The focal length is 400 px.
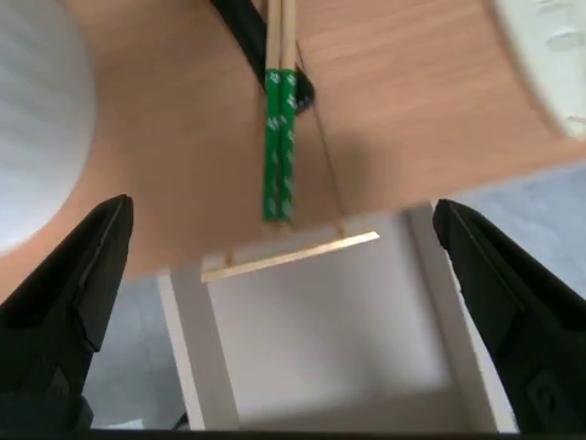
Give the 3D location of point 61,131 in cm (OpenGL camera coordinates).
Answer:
(-11.2, 4.3, -18.3)

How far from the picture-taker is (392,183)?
20.9cm

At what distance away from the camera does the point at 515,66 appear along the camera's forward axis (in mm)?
209

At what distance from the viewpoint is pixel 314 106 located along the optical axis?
8.45 inches

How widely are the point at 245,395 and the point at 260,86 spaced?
51.8cm

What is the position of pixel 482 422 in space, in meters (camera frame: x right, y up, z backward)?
(0.248, -0.266, -0.546)

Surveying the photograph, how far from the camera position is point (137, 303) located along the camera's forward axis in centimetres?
98.8

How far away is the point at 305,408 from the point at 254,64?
0.536m

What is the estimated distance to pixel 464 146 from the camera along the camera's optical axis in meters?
0.208

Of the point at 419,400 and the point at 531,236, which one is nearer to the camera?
the point at 419,400

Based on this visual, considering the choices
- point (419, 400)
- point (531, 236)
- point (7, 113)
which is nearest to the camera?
point (7, 113)

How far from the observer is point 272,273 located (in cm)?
61.7

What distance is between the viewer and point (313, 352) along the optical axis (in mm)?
606

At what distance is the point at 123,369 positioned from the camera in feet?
3.229

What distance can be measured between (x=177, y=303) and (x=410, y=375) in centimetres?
35.4

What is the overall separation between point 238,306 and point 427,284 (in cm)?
28.3

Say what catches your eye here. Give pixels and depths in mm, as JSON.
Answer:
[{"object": "white spoon", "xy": [558, 61], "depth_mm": 204}]

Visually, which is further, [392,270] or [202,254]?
[392,270]
